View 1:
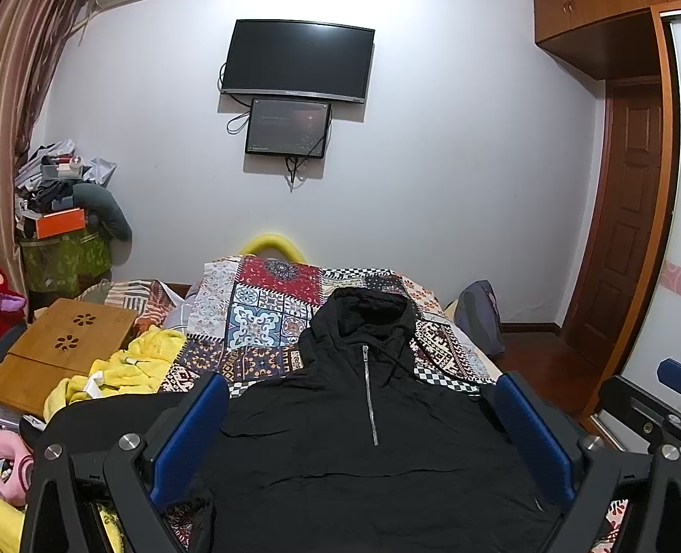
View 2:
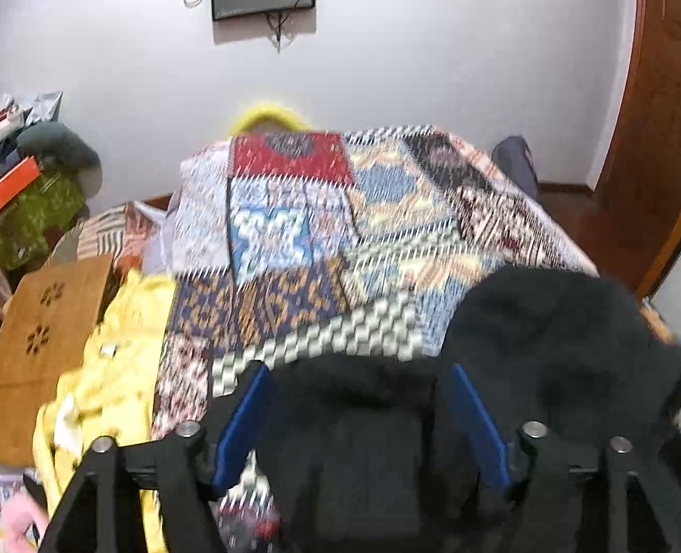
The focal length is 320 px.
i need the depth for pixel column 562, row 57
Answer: About 1.1 m.
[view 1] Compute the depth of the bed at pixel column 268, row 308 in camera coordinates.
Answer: About 0.8 m.
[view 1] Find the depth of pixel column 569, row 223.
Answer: About 1.8 m.
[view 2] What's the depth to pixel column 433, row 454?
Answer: About 0.2 m.
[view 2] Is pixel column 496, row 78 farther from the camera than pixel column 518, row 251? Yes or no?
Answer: Yes.
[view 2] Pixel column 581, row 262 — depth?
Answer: About 0.5 m.
